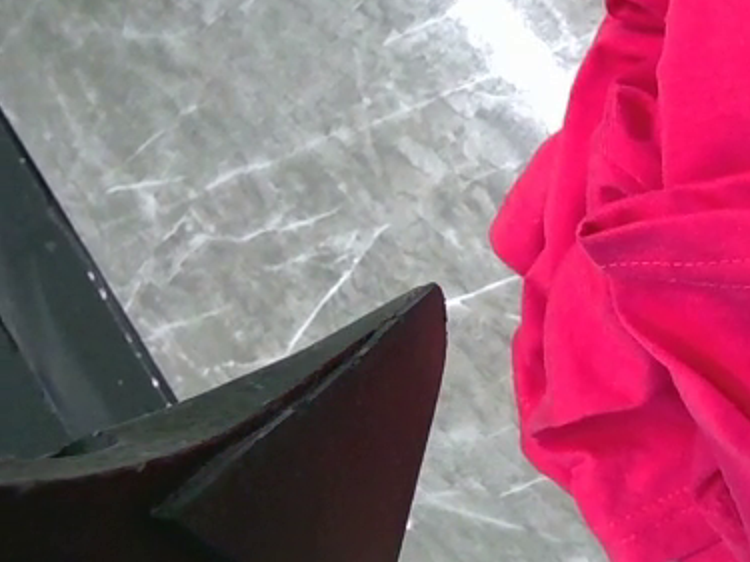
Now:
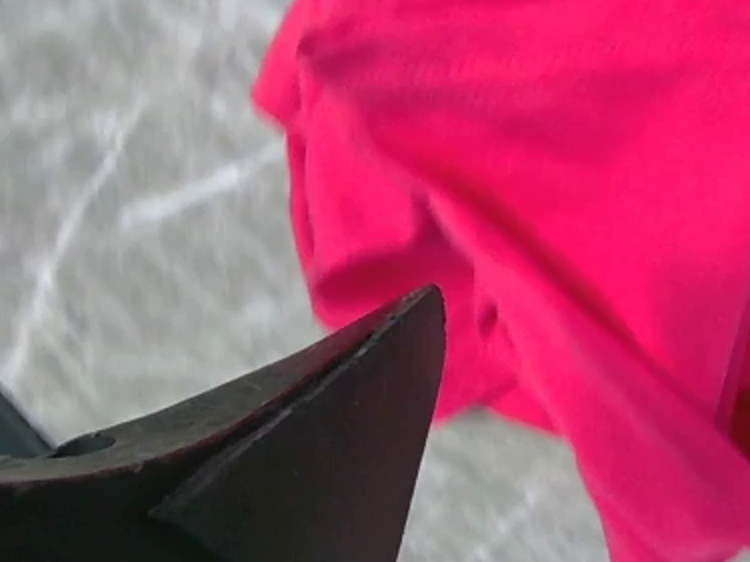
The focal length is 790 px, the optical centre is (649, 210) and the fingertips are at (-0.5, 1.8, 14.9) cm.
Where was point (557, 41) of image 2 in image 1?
out of view
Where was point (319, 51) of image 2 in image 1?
[597, 234]
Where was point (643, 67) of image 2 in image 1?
out of view
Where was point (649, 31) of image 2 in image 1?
out of view
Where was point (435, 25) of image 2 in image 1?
[708, 219]
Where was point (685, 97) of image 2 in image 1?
out of view
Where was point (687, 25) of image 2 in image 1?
out of view
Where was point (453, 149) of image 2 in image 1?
[705, 332]
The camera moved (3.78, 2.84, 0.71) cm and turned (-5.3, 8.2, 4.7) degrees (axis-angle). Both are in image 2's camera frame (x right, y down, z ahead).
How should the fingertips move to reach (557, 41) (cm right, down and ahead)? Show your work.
In image 1: out of view, so can't triangulate
Estimated depth ≈ 18.6 cm
Right of the camera = (x − centre x) × depth ÷ focal length = (557 − 649) × 18.6 ÷ 790 = -2.2 cm
Down from the camera = (y − centre y) × depth ÷ focal length = (41 − 210) × 18.6 ÷ 790 = -4.0 cm
From the fingertips = (right, down, depth) − fingertips = (-2.2, -4.0, 18.6) − (-0.5, 1.8, 14.9) = (-1.7, -5.8, 3.7) cm
Between the fingers? no
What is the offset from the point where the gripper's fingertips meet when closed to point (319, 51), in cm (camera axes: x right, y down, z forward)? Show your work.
In image 1: (597, 234)
Lens distortion: small
Corrected for the turn = (597, 234) rotated by (5.3, -8.2, -4.7) degrees = (481, 170)
Disparity in x = 481 − 319 = 162 px
Pixels from centre = 481 − 649 = -168 px
Depth = (focal length × move right − pixels from centre × move ahead) ÷ disparity = (790 × 3.78 − (-168) × 0.71) ÷ 162 = (2986.2 − (-119.28)) ÷ 162 = 3105.48 ÷ 162 = 19.2 cm
Right of the camera = (x − centre x) × depth ÷ focal length = (319 − 649) × 19.2 ÷ 790 = -8.0 cm
Down from the camera = (y − centre y) × depth ÷ focal length = (51 − 210) × 19.2 ÷ 790 = -3.9 cm
From the fingertips = (right, down, depth) − fingertips = (-8.0, -3.9, 19.2) − (-0.5, 1.8, 14.9) = (-7.5, -5.7, 4.3) cm
Between the fingers? no
